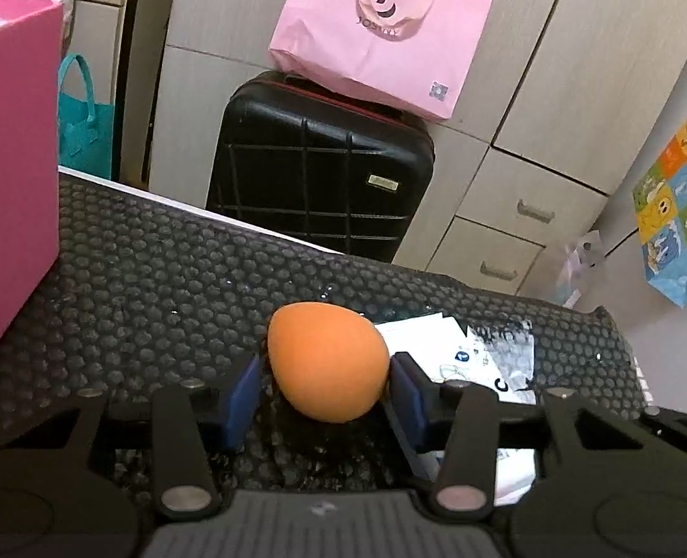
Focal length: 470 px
Compute the depth of the surface at [679, 7] in camera coordinates. In cm, please. Number only. Answer: 65.5
How far does the surface at [331, 360] sit from the surface at [20, 253] in cm? Number only. Answer: 11.8
what depth is the surface at [684, 156] at
In cm, please. Number only. Answer: 61.9
How far is the surface at [128, 24] from where the picture was taken in cm? Number only. Answer: 59.0
